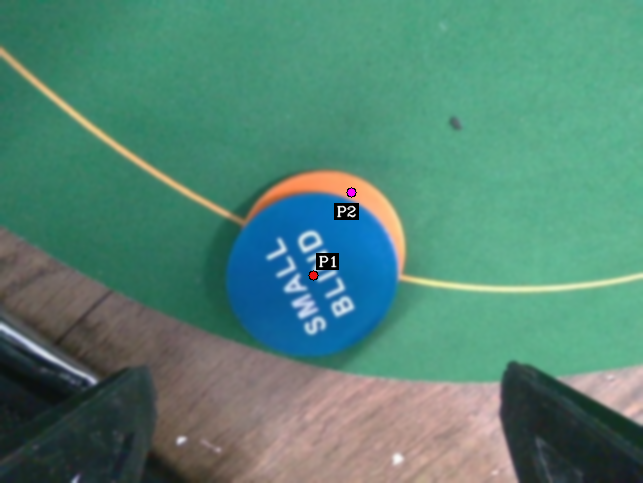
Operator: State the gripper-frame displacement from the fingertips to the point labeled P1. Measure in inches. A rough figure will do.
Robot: Left by 0 in; up by 1 in; forward by 1 in
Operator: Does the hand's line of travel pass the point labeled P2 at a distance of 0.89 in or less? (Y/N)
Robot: N
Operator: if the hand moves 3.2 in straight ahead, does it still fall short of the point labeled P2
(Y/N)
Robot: N
